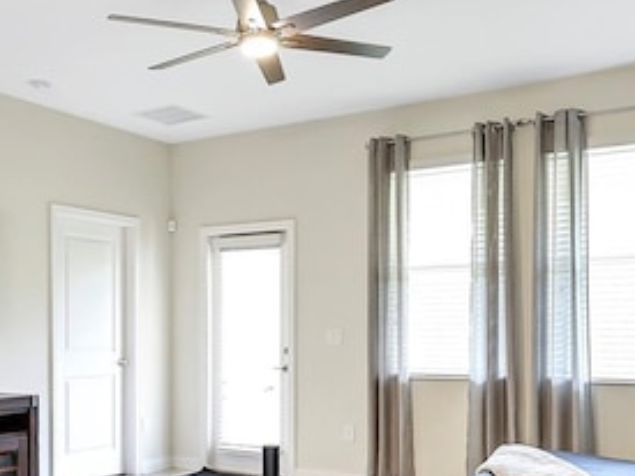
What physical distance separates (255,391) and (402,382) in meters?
1.36

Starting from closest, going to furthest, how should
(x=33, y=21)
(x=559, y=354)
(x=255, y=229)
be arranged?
(x=33, y=21)
(x=559, y=354)
(x=255, y=229)

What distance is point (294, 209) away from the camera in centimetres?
618

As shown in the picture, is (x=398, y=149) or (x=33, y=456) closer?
(x=33, y=456)

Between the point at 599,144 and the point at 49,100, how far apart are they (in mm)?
3634

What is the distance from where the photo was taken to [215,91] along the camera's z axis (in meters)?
5.38

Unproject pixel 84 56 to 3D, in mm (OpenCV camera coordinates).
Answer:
(-1360, -1036, 4631)

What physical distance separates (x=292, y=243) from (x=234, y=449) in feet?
5.75

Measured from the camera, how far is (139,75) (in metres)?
5.00

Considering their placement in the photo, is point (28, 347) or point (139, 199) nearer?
point (28, 347)

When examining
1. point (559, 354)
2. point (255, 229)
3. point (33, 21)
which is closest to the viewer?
point (33, 21)

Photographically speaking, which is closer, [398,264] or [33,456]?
[33,456]

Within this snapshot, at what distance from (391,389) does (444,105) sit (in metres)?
2.01

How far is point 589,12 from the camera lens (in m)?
4.28

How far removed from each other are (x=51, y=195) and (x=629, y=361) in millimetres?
4032

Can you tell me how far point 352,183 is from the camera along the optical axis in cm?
597

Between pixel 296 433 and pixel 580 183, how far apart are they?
2.70 meters

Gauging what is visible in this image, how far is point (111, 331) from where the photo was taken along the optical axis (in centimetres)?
611

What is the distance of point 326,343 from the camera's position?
593 cm

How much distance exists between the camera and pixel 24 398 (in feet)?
15.3

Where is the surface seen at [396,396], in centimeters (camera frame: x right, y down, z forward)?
(55, 113, 553)

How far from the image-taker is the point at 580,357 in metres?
4.94

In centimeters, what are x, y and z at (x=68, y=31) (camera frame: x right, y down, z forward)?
(-133, -109, 426)
